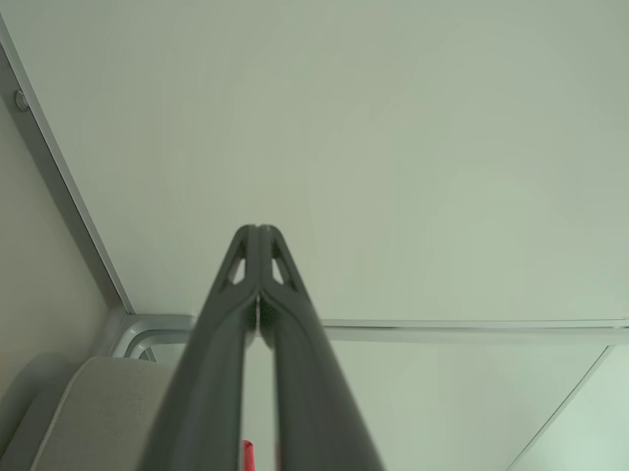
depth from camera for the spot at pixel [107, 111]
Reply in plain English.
53.9 centimeters, roughly.
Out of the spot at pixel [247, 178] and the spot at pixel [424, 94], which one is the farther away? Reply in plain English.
That's the spot at pixel [247, 178].
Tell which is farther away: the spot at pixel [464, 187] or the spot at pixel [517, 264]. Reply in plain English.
It's the spot at pixel [517, 264].
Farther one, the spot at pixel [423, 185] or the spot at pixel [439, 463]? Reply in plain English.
It's the spot at pixel [439, 463].
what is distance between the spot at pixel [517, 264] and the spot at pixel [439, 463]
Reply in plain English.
Approximately 95.9 centimeters.
